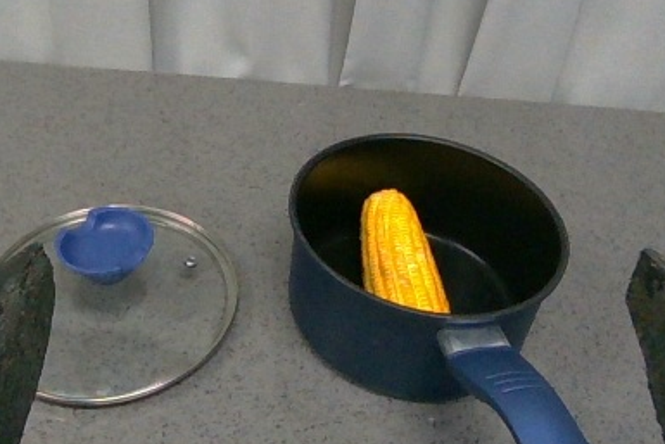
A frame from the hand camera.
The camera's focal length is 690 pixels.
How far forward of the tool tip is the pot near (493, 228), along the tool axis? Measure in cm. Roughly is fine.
about 31 cm
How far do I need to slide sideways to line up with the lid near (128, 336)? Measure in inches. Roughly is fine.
4 in left
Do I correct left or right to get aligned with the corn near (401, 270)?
right
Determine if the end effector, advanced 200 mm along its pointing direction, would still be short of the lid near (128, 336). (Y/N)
Y
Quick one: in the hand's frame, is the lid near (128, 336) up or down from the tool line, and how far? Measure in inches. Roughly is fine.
10 in down
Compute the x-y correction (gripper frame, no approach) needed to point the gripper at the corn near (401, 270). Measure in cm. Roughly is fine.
7 cm right and 20 cm down
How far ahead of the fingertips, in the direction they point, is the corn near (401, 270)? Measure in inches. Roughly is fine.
about 9 in
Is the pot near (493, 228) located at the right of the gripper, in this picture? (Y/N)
Y
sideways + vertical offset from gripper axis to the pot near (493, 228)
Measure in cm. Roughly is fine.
15 cm right and 22 cm down
